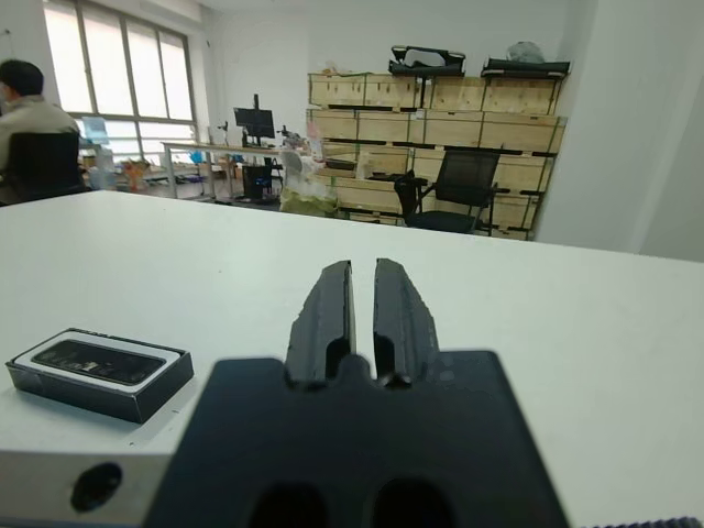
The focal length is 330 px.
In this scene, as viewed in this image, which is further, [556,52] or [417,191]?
[556,52]

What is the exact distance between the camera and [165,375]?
0.688 feet

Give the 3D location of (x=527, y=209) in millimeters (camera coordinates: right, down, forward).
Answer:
(1224, -543, 2438)

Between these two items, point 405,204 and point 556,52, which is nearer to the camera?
point 405,204

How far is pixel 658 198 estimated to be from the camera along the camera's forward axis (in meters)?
2.022

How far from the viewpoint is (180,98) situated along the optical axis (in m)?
4.483

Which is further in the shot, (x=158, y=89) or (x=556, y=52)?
(x=158, y=89)

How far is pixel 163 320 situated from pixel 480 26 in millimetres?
3433

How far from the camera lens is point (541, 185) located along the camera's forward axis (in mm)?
2364

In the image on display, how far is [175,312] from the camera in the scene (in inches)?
12.55

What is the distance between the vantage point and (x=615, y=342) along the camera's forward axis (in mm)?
315

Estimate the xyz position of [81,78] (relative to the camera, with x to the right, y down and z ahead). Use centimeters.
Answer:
(-295.0, -213.2, 331.0)

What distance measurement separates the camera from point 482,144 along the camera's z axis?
240.3 centimetres

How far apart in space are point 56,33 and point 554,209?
15.675 feet

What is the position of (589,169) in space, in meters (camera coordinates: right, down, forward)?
(1.483, -0.739, 2.136)

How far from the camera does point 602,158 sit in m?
2.092

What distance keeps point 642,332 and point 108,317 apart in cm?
53.3

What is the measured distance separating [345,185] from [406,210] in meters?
0.647

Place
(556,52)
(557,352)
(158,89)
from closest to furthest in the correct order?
(557,352) < (556,52) < (158,89)

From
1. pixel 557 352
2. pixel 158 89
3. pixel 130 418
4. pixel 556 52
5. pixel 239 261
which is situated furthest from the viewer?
pixel 158 89

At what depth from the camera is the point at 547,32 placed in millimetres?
2565

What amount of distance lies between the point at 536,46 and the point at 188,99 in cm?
441.3

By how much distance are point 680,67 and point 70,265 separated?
114.59 inches
